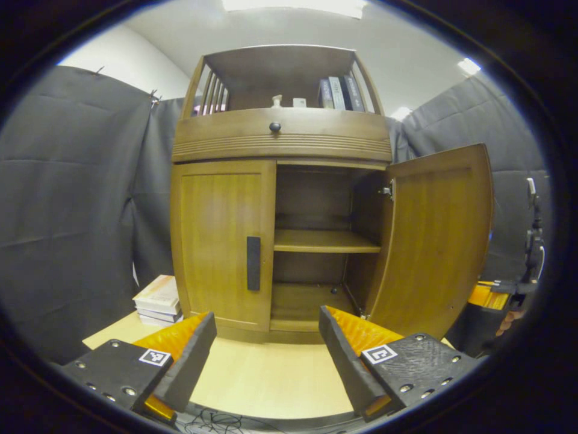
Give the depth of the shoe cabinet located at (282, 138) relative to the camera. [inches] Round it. The depth is 17 inches.
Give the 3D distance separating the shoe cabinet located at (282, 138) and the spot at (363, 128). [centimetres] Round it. Best guess: 22 centimetres.
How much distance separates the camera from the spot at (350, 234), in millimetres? That's 696 millimetres.
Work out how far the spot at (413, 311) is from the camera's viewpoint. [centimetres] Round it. Somewhere near 30 centimetres.
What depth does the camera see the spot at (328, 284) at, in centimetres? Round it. Its depth is about 87 centimetres.
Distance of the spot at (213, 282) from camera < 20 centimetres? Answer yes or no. No
